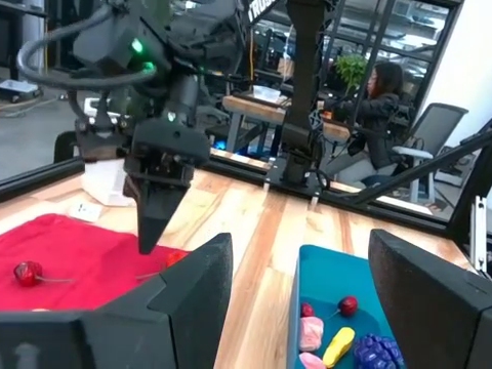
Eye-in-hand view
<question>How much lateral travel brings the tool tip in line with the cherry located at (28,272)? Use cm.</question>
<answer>Lining my fingers up with the cherry located at (28,272) takes a sideways move of 24.5 centimetres to the left.</answer>
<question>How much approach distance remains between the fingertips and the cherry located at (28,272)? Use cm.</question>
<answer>Counting only the direction the gripper points, the cherry located at (28,272) is ahead of the jaw tips by 17.5 centimetres.</answer>
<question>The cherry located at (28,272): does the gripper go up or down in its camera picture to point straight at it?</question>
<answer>In the camera picture, the jaws need to travel toward the cherry located at (28,272) by going down.</answer>
